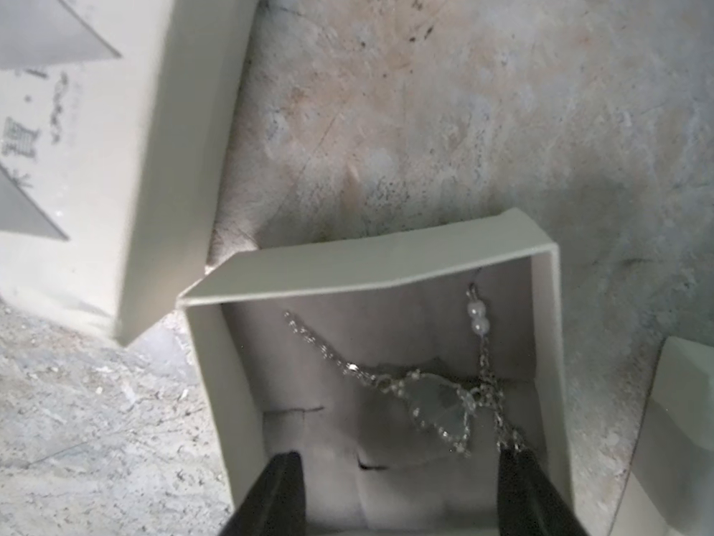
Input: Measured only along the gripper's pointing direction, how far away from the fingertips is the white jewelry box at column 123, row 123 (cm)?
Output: 2 cm or so.
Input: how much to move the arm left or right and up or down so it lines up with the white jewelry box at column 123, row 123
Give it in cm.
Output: Roughly 5 cm left and 6 cm up.
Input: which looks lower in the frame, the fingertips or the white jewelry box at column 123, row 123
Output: The fingertips are lower in the frame.
